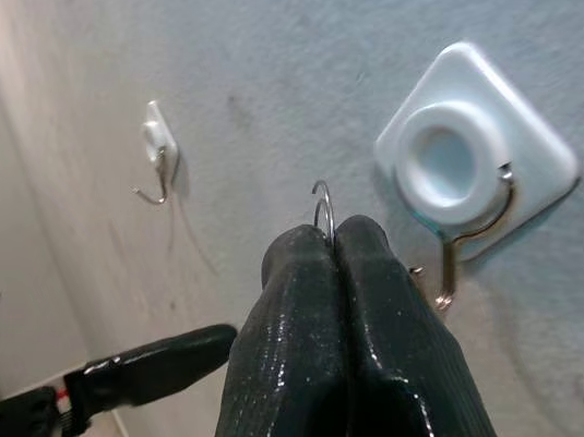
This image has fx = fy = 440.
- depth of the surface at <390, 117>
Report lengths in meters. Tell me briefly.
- 0.130 m.
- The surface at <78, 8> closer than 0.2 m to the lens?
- nope
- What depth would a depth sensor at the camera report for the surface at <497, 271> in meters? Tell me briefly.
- The surface at <497, 271> sits about 0.116 m away.
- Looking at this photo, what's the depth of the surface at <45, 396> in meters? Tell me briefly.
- The depth is 0.189 m.
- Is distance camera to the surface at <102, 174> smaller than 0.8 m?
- yep
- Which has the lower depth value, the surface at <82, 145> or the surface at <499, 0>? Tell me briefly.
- That would be the surface at <499, 0>.
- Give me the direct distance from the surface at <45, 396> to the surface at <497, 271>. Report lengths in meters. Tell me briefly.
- Looks like 0.185 m.
